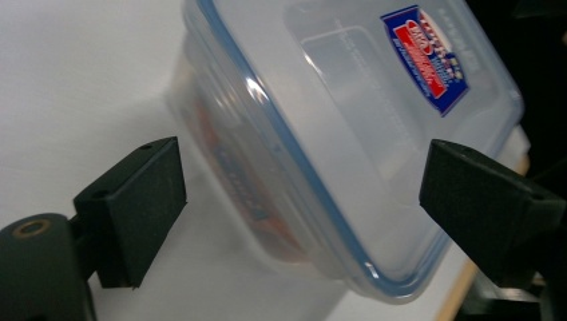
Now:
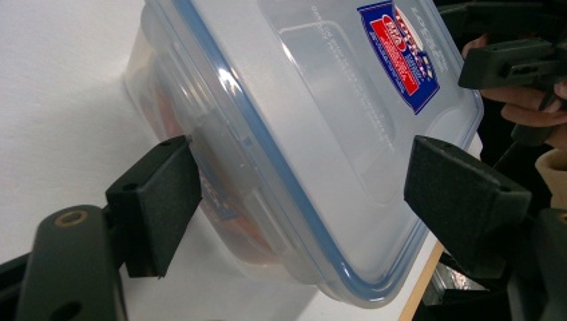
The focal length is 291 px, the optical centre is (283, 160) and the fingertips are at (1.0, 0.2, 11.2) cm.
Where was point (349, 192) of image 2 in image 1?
[374, 194]
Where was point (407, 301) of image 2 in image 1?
[443, 303]
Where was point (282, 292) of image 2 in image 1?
[314, 289]
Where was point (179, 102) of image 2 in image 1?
[216, 113]
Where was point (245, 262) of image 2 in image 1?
[277, 261]
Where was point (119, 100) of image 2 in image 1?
[162, 112]
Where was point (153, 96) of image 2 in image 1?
[192, 109]
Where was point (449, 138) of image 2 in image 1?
[481, 140]
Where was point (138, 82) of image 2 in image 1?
[179, 96]
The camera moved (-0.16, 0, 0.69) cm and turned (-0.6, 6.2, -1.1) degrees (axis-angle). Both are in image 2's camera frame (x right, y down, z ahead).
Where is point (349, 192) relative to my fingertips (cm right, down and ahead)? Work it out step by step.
Match in image 1: (374, 194)
Lens distortion: small
Without the rotation = (374, 194) rotated by (0.6, -6.2, 1.1) degrees = (340, 191)
Parallax in x = 340 - 349 = -9 px, too small to triangulate
Estimated depth ≈ 9.6 cm
Right of the camera = (x - centre x) * depth / focal length = (349 - 283) * 9.6 / 291 = 2.2 cm
Down from the camera = (y - centre y) * depth / focal length = (192 - 160) * 9.6 / 291 = 1.1 cm
Offset = (right, down, depth) - fingertips = (2.2, 1.1, 9.6) - (1.0, 0.2, 11.2) = (1.2, 0.9, -1.6) cm
Between the fingers? yes
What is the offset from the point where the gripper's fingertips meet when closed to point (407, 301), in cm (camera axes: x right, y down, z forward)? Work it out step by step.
Match in image 1: (443, 303)
Lens distortion: small
Without the rotation = (443, 303) rotated by (0.6, -6.2, 1.1) degrees = (401, 295)
Parallax in x = 401 - 407 = -6 px, too small to triangulate
Estimated depth ≈ 19.8 cm
Right of the camera = (x - centre x) * depth / focal length = (407 - 283) * 19.8 / 291 = 8.4 cm
Down from the camera = (y - centre y) * depth / focal length = (301 - 160) * 19.8 / 291 = 9.6 cm
Offset = (right, down, depth) - fingertips = (8.4, 9.6, 19.8) - (1.0, 0.2, 11.2) = (7.4, 9.4, 8.6) cm
Between the fingers? no
